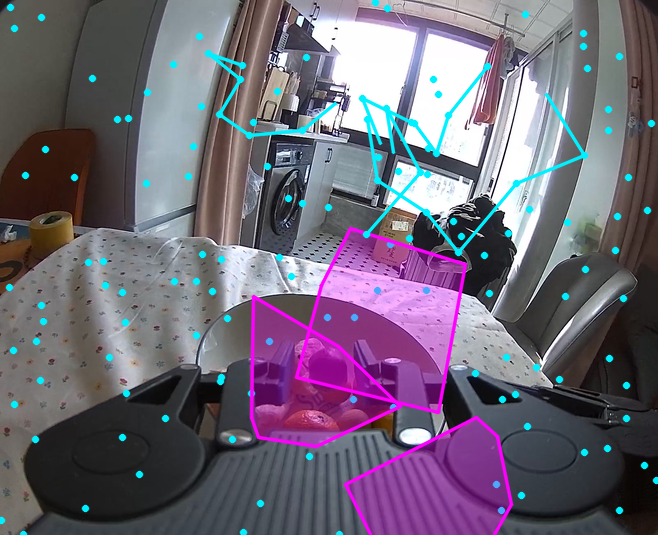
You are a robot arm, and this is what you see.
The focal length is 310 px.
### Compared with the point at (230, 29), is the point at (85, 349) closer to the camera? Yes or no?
yes

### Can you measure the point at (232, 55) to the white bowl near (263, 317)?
around 1088 millimetres

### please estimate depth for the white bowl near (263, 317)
around 291 millimetres

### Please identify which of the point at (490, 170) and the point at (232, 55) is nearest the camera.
the point at (232, 55)

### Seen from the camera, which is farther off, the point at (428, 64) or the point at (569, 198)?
the point at (428, 64)

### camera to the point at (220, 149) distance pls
around 1062 millimetres

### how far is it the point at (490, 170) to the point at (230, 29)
around 2227 millimetres

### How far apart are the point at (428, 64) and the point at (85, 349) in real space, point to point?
around 2959 millimetres

